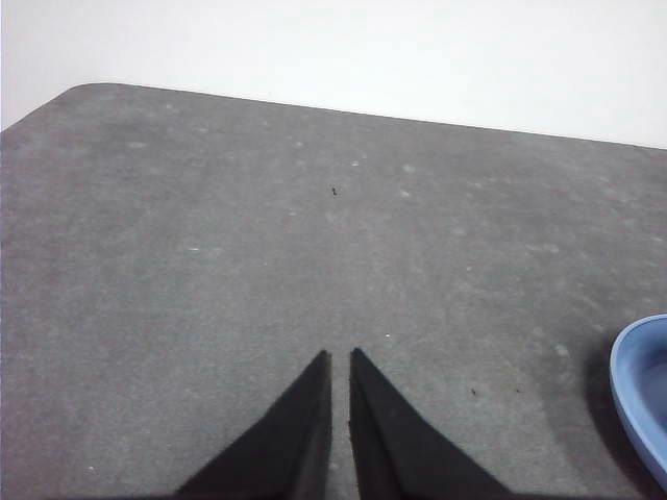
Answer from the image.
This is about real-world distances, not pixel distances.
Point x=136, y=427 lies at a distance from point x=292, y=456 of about 0.188 m.
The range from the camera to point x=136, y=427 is 0.231 m.
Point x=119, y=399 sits 0.243 m from the camera.
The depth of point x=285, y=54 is 0.659 m.
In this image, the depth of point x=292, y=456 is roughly 0.076 m.
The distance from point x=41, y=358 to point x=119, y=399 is 0.054 m.
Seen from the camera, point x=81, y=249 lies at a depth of 0.342 m.
